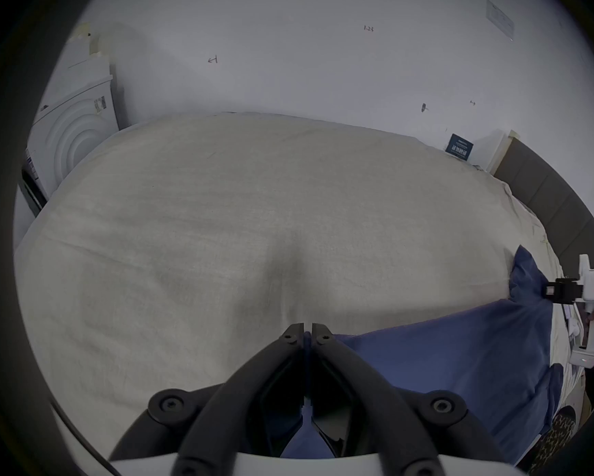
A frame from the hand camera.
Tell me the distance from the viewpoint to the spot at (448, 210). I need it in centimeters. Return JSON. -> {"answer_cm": 35.1}
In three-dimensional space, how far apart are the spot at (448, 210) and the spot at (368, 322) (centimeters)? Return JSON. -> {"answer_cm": 35.1}
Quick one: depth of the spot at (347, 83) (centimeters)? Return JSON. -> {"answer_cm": 63.5}
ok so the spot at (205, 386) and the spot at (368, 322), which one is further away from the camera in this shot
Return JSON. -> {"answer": "spot at (368, 322)"}
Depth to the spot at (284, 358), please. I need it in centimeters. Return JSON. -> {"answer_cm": 7.4}
